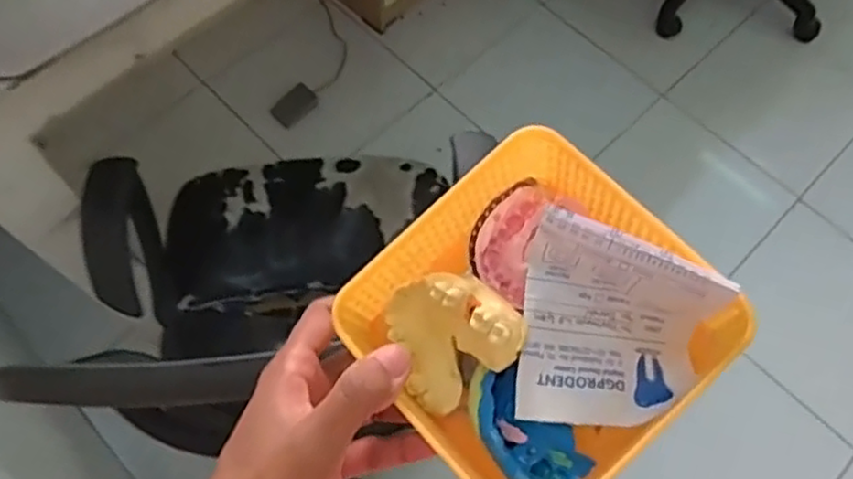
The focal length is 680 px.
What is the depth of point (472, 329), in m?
0.284
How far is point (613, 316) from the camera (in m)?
0.256
